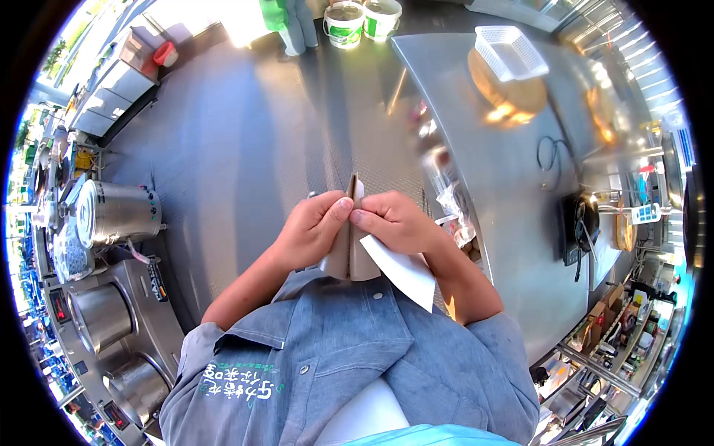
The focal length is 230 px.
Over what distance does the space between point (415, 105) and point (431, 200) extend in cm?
61.3

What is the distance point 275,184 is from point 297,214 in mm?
1356

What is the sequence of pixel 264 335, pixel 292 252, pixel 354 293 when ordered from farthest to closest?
pixel 354 293, pixel 292 252, pixel 264 335

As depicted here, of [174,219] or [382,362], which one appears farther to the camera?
[174,219]

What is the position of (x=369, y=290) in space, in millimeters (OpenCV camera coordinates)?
(24, 104, 346)

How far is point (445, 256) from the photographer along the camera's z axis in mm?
322

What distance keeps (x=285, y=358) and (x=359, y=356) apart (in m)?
0.085

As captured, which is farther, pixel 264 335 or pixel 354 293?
pixel 354 293

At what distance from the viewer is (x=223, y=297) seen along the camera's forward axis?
321 millimetres

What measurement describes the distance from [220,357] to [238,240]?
61.20 inches

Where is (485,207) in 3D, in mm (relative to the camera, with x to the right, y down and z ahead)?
(493, -58, 757)

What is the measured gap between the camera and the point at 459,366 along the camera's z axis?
207mm

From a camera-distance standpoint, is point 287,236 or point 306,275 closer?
point 287,236

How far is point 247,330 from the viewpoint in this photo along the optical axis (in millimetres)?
235

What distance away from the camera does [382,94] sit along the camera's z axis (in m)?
1.440

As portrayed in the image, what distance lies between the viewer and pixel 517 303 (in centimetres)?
73.9

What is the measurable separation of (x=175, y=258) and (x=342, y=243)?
191.7cm

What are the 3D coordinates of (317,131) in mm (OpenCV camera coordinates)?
(-249, -633, 1474)

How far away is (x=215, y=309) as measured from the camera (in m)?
0.315

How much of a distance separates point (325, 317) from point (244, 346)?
120 millimetres

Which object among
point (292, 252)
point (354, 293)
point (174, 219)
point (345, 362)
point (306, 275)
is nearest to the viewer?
point (345, 362)

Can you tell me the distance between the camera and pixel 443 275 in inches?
13.81

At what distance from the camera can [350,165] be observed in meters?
1.464
